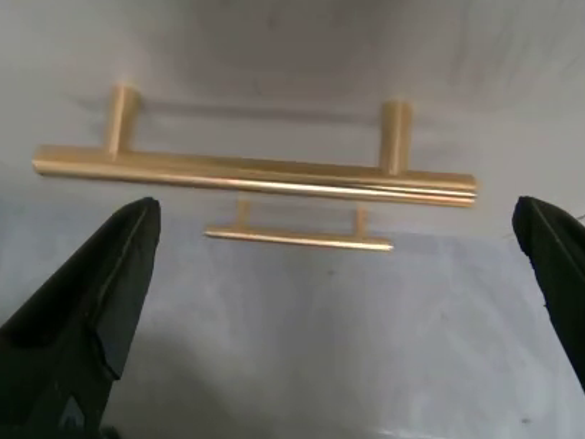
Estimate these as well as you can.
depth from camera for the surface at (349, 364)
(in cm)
54.6 centimeters
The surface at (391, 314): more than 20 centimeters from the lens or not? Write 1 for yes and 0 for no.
1
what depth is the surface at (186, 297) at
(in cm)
57.6 centimeters
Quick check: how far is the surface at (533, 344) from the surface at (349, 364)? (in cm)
21.3 centimeters
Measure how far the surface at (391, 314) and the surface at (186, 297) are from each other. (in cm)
24.8 centimeters
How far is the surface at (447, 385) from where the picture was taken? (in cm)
53.2 centimeters
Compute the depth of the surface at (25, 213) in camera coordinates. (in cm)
57.3 centimeters
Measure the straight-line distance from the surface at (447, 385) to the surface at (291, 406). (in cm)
18.2 centimeters
